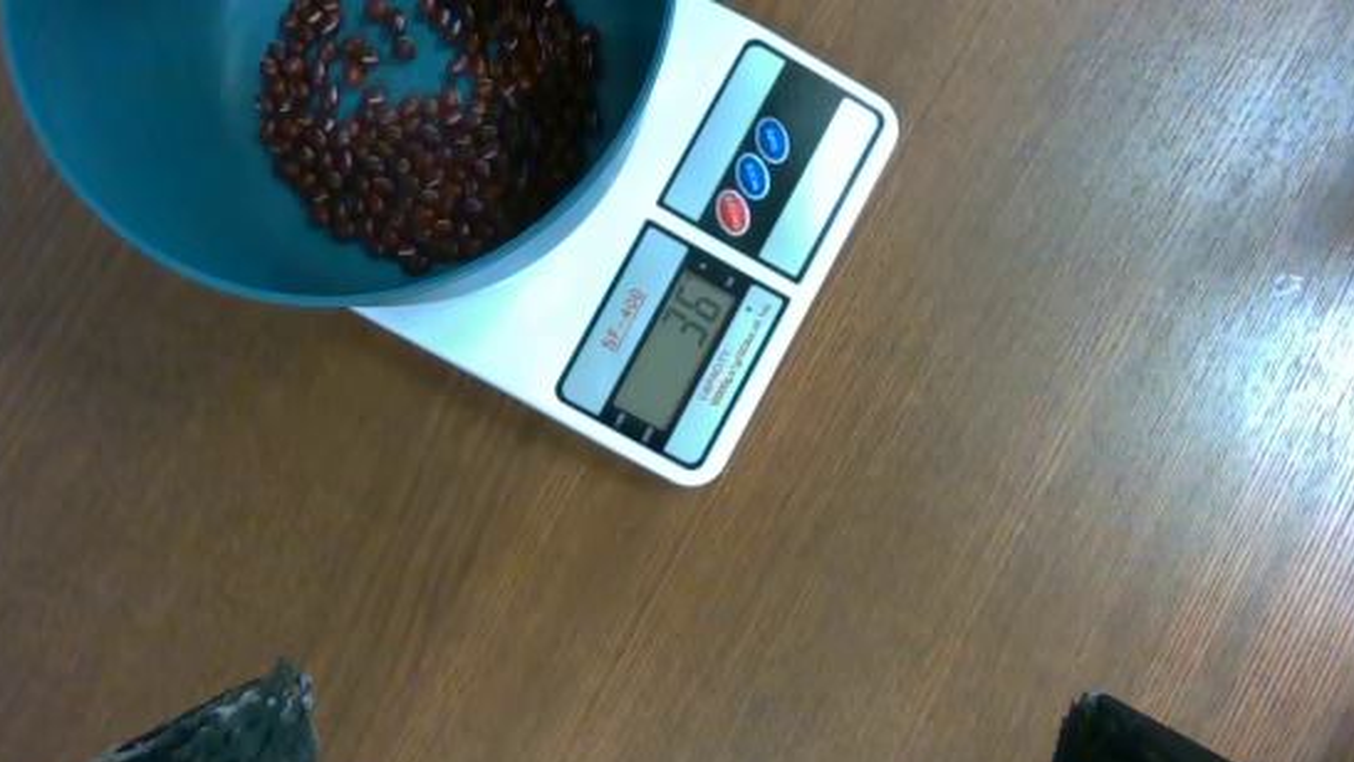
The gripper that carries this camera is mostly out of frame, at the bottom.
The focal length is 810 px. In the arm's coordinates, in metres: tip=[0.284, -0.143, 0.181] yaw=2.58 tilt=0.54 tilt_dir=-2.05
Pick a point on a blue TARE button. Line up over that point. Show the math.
Blue TARE button: at (753, 174)
Spot straight below the gripper: (721, 586)
Offset right in the picture ≈ 0.011 m
Offset up in the picture ≈ 0.143 m
Picture right, in the arm's axes = (cos(yaw), sin(yaw)) = (cos(2.58), sin(2.58)) = (-0.846, 0.533)
Picture up, in the arm's axes = (-sin(yaw), cos(yaw)) = (-0.533, -0.846)
Move = offset right × picture right + offset up × picture up = 0.011 × (-0.846, 0.533) + 0.143 × (-0.533, -0.846) = (-0.086, -0.115) m
Goal = tip + move = (0.284, -0.143) + (-0.086, -0.115) = (0.198, -0.258) m
Distance to move = √((-0.086)² + (-0.115)²) = 0.144 m
Lined up to begin with (within 0.02 m)? 0.144 ≥ 0.02, so no
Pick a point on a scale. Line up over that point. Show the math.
Scale: at (632, 335)
Spot straight below the gripper: (721, 586)
Offset right in the picture ≈ -0.030 m
Offset up in the picture ≈ 0.086 m
Picture right, in the arm's axes = (cos(yaw), sin(yaw)) = (cos(2.58), sin(2.58)) = (-0.846, 0.533)
Picture up, in the arm's axes = (-sin(yaw), cos(yaw)) = (-0.533, -0.846)
Move = offset right × picture right + offset up × picture up = -0.030 × (-0.846, 0.533) + 0.086 × (-0.533, -0.846) = (-0.020, -0.089) m
Goal = tip + move = (0.284, -0.143) + (-0.020, -0.089) = (0.264, -0.232) m
Distance to move = √((-0.020)² + (-0.089)²) = 0.091 m
Lined up to begin with (within 0.02 m)? 0.091 ≥ 0.02, so no
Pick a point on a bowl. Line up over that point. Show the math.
Bowl: at (137, 70)
Spot straight below the gripper: (721, 586)
Offset right in the picture ≈ -0.167 m
Offset up in the picture ≈ 0.150 m
Picture right, in the arm's axes = (cos(yaw), sin(yaw)) = (cos(2.58), sin(2.58)) = (-0.846, 0.533)
Picture up, in the arm's axes = (-sin(yaw), cos(yaw)) = (-0.533, -0.846)
Move = offset right × picture right + offset up × picture up = -0.167 × (-0.846, 0.533) + 0.150 × (-0.533, -0.846) = (0.061, -0.216) m
Goal = tip + move = (0.284, -0.143) + (0.061, -0.216) = (0.345, -0.359) m
Distance to move = √(0.061² + (-0.216)²) = 0.224 m
Lined up to begin with (within 0.02 m)? 0.224 ≥ 0.02, so no
